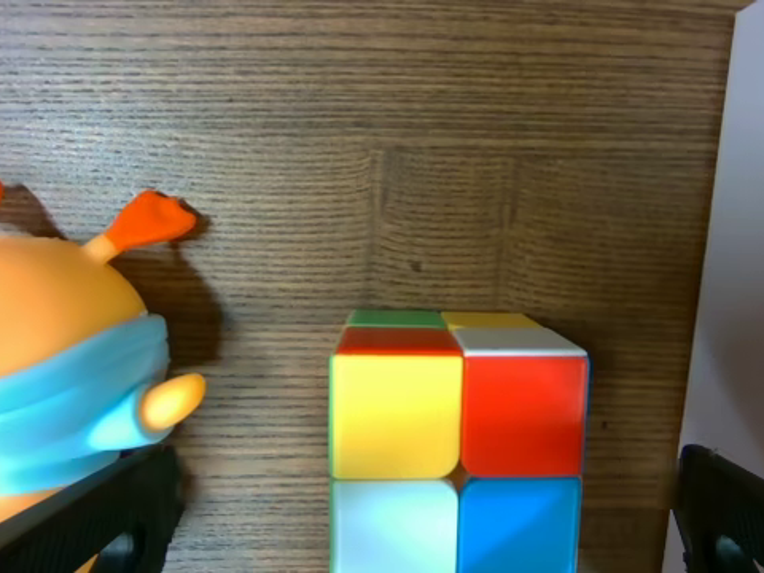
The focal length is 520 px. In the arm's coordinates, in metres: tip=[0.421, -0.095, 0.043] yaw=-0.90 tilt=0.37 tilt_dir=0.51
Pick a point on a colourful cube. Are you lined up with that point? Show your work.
Colourful cube: pixel (451, 438)
Spot straight below the gripper: (423, 461)
Gap right in the picture ≈ 0.005 m
Gap up in the picture ≈ 0.004 m
Picture right, in the arm's axes = (cos(yaw), sin(yaw)) = (cos(-0.90), sin(-0.90)) = (0.622, -0.783)
Picture up, in the arm's axes = (-sin(yaw), cos(yaw)) = (0.783, 0.622)
Move = gap right · picture right + gap up · picture up = 0.005 · (0.622, -0.783) + 0.004 · (0.783, 0.622) = (0.006, -0.001) m
New position = tip + move = (0.421, -0.095) + (0.006, -0.001) = (0.427, -0.096) m
Distance to move = √(0.006² + (-0.001)²) = 0.006 m
Lined up (within 0.02 m)? 0.006 < 0.02, so yes
